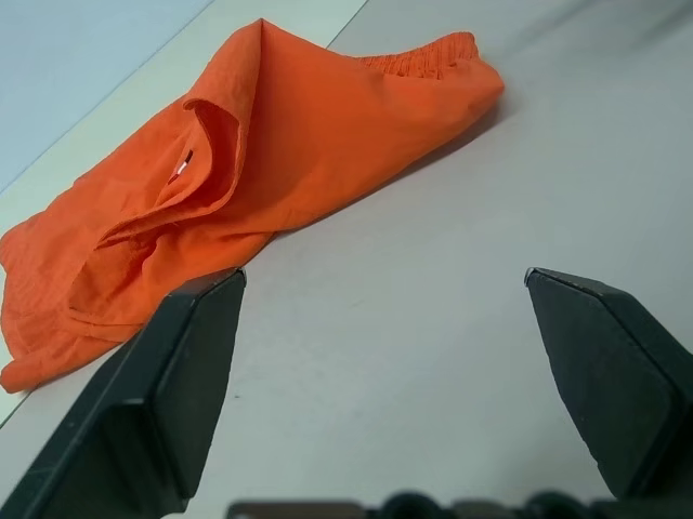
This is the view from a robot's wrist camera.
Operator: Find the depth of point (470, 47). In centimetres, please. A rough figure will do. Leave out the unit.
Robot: 31
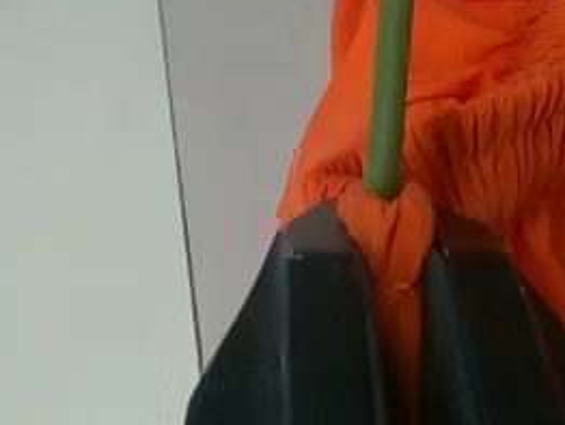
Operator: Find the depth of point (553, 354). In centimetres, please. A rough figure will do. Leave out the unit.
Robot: 7
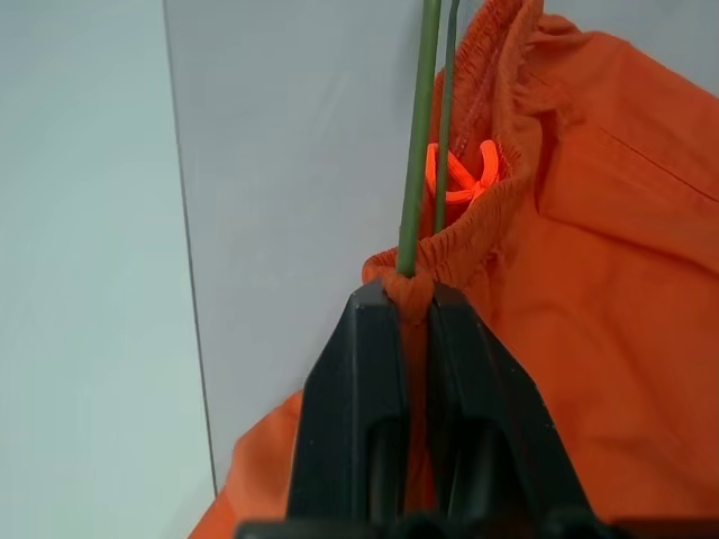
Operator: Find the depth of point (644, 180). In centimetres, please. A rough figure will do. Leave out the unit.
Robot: 22
